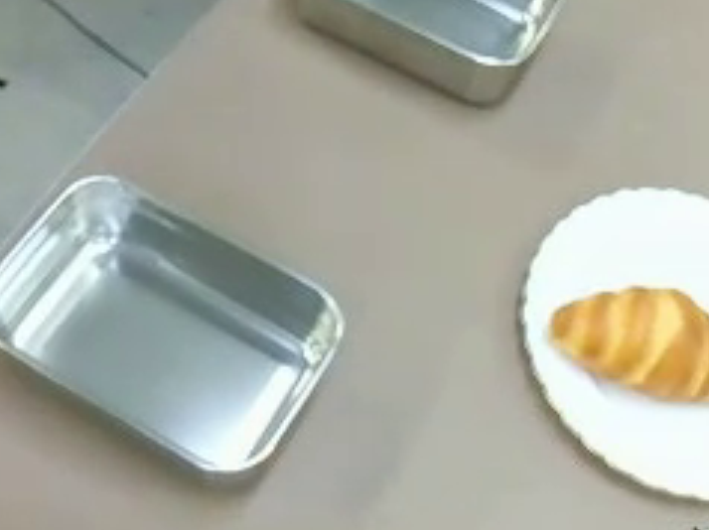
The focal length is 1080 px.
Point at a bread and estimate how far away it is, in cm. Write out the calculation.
Pixel: (647, 337)
Edges: (659, 290), (659, 397)
Apparent span = 397 - 290 = 107 px
Physical span ~ 6.6 cm
Depth = focal length * physical span / apparent span = 1080 * 6.6 / 107 = 66.6 cm
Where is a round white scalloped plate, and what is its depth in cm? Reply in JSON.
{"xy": [638, 233], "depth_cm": 70.0}
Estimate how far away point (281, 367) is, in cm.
63.3
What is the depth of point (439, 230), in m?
0.699
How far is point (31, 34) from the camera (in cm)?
189.6
